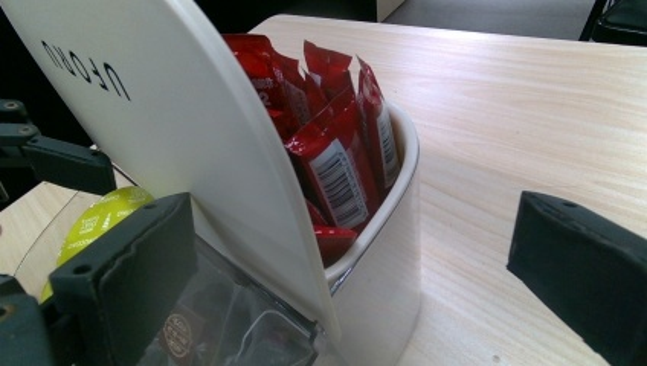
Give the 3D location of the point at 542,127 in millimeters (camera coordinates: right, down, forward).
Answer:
(183, -46, 274)

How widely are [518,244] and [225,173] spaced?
0.238ft

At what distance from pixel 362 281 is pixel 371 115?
0.049 meters

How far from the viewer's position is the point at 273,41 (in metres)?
0.517

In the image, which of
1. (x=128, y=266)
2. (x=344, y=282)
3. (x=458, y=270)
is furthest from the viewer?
(x=458, y=270)

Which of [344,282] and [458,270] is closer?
[344,282]

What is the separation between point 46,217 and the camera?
36.7cm

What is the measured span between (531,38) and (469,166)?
0.654 ft

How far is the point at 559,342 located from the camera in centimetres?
17.7

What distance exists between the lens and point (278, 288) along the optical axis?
0.096 metres

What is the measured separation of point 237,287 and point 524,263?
9.5 centimetres

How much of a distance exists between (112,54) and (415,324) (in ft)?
0.658

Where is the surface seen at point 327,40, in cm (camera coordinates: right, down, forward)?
(0.6, -20.3, 47.3)

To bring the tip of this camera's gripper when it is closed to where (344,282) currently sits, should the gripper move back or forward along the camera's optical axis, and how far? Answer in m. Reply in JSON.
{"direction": "back", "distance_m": 0.027}

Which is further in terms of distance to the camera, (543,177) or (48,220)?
(48,220)

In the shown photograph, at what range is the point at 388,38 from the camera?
43.3 centimetres

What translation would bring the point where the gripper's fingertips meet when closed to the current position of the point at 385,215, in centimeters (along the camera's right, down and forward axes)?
(0.9, 0.3, -1.9)

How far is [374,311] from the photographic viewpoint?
0.116 metres

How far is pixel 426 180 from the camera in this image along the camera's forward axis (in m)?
0.269

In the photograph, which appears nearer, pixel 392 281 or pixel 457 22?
pixel 392 281

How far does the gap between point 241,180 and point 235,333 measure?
0.249ft

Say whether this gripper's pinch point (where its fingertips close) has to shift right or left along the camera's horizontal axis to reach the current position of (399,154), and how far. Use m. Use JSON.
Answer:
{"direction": "right", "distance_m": 0.019}

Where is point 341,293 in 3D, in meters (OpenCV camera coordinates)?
(0.005, 0.029, 0.086)

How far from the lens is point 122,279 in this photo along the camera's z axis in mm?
62

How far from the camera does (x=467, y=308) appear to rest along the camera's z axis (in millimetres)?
199

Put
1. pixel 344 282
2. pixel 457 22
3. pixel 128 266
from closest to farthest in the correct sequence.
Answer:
pixel 128 266 → pixel 344 282 → pixel 457 22

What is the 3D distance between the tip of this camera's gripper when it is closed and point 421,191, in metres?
0.166
